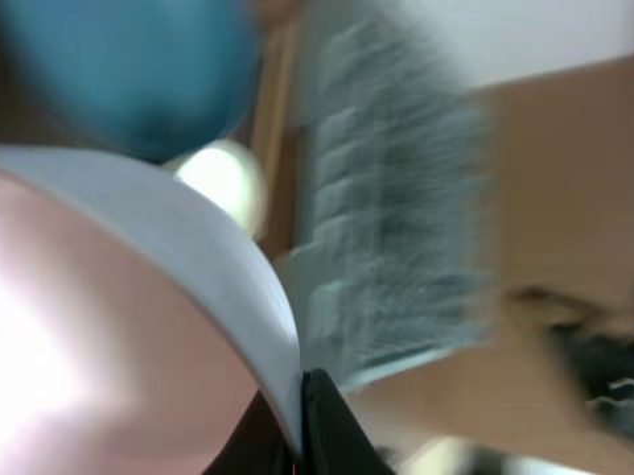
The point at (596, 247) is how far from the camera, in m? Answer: 0.864 m
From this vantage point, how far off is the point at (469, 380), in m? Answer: 0.986 m
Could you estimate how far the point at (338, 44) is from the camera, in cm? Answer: 49.0 cm
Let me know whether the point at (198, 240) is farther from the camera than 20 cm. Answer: Nope
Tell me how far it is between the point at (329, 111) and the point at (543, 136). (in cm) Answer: 65.7 cm
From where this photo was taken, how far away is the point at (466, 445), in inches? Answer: 40.2 in
